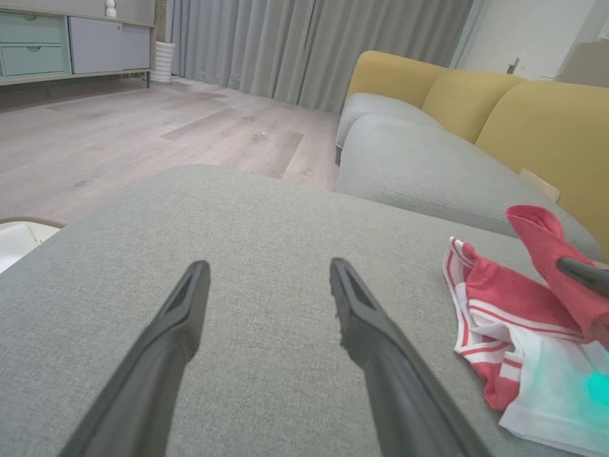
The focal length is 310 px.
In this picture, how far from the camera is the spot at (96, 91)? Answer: About 220.2 centimetres.
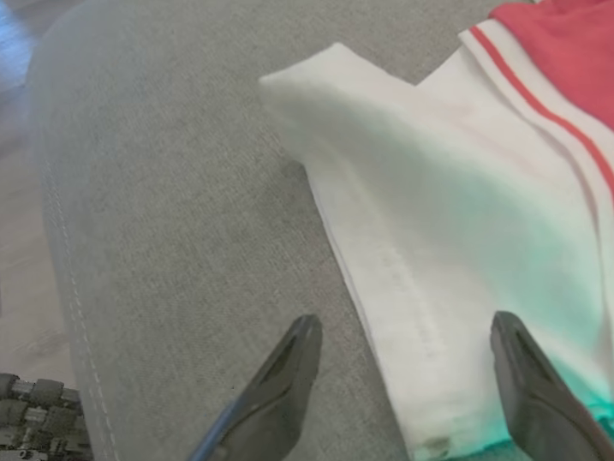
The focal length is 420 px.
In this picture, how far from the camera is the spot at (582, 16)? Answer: About 15.1 centimetres.
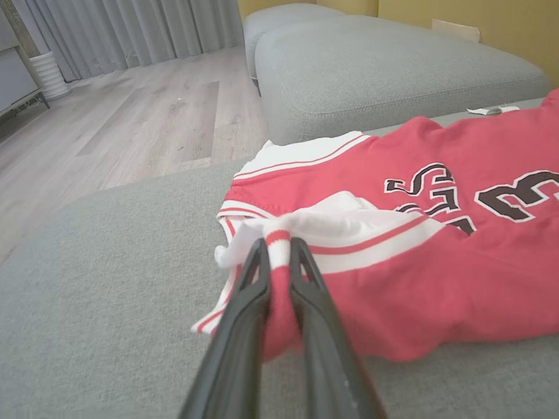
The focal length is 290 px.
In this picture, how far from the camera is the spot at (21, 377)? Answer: About 17.2 centimetres.
